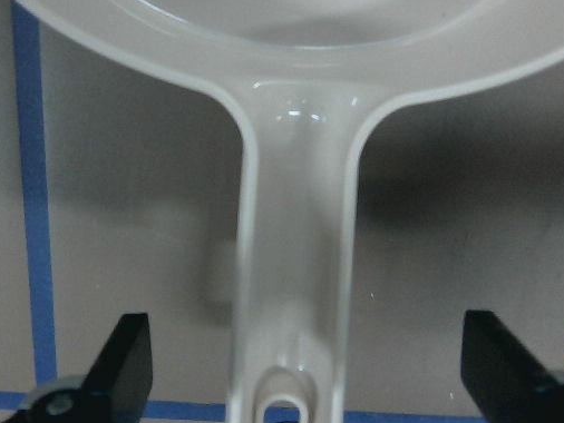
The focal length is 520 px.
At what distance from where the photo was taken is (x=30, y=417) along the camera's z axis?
93 mm

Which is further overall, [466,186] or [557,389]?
[466,186]

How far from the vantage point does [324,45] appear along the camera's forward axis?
186 millimetres

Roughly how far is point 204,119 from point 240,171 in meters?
0.03

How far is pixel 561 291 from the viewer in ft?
0.74

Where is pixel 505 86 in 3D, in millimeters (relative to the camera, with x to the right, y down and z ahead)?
(85, -48, 198)

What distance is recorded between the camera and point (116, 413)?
0.11m

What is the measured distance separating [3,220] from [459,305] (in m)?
0.19

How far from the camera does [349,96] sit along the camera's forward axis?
5.83 inches

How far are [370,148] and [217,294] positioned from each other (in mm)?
87

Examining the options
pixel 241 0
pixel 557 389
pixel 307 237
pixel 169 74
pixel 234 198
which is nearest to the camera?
pixel 557 389

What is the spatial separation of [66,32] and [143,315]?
79 mm

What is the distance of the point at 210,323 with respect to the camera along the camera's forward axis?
0.23 metres

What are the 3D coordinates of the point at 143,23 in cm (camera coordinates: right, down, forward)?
(-4.7, -6.3, 17.2)

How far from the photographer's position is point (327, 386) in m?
0.16

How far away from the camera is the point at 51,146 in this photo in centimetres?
19.9

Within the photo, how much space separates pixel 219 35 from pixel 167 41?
0.02 metres

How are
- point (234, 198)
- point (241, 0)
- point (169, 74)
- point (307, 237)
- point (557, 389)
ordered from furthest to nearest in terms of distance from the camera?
1. point (234, 198)
2. point (241, 0)
3. point (307, 237)
4. point (169, 74)
5. point (557, 389)

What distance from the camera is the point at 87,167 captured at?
202mm

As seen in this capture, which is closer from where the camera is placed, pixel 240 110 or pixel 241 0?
pixel 240 110

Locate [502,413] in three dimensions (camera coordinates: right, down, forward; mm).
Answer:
(51, 47, 123)

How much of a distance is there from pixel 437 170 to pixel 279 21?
3.32 inches

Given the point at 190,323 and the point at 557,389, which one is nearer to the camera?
the point at 557,389
